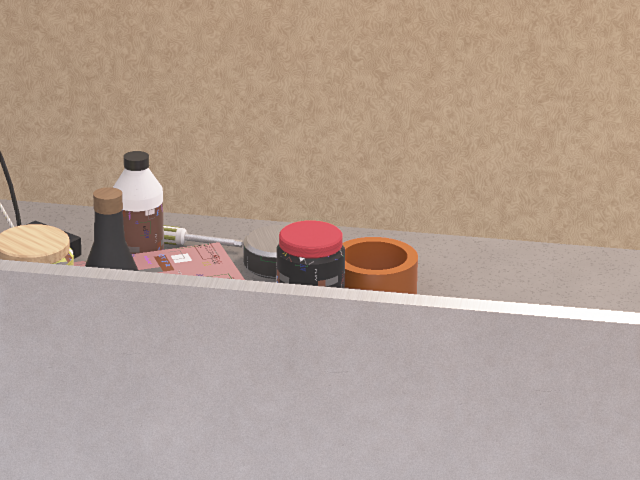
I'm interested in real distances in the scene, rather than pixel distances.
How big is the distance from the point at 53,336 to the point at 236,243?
27.98 inches

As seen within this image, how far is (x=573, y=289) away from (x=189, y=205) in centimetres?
68.7

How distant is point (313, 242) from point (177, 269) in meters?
0.195

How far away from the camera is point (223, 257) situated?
2439mm

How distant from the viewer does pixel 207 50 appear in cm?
281.4

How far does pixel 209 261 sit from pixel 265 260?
68 mm

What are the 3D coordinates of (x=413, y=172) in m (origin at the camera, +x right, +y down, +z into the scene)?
(0.129, -0.093, 2.842)

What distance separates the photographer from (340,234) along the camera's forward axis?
2.321 m

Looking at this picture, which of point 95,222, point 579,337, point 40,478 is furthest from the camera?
point 95,222

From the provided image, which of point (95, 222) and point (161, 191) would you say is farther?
point (161, 191)

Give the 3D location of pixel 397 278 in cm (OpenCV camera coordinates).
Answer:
(8.9, 4.4, 237.6)

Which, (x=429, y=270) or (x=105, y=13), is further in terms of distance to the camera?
(x=105, y=13)

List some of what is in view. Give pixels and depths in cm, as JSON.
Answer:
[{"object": "bottle", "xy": [141, 204], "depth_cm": 242.4}]

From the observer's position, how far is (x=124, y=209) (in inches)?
95.62

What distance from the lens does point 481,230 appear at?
2864 millimetres

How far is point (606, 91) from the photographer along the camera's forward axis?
9.012 ft

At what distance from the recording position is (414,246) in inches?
100.20

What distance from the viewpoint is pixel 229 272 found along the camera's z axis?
240.4cm
